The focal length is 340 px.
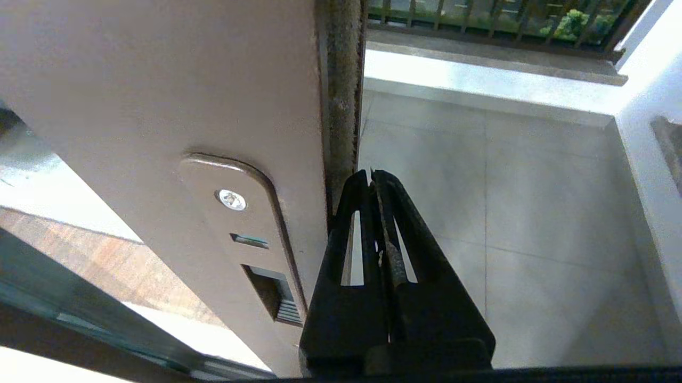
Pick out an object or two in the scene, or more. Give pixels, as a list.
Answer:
- handle plate (234, 213)

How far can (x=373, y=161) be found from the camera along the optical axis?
162.3 cm
